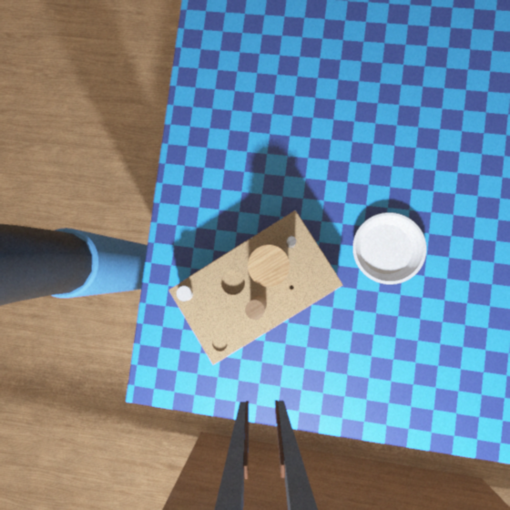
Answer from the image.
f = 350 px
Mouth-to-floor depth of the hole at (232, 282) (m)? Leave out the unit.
0.009
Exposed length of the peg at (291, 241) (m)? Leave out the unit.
0.032
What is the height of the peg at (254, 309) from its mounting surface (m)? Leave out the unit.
0.059
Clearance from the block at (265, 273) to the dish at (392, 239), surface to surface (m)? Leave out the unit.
0.032
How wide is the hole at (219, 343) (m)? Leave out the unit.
0.017
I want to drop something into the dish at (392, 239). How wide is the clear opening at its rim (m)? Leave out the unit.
0.080
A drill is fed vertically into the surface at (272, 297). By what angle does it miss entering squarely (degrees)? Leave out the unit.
0
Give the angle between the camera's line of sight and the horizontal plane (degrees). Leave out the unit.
85
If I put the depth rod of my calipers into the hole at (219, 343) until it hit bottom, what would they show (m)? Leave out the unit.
0.003
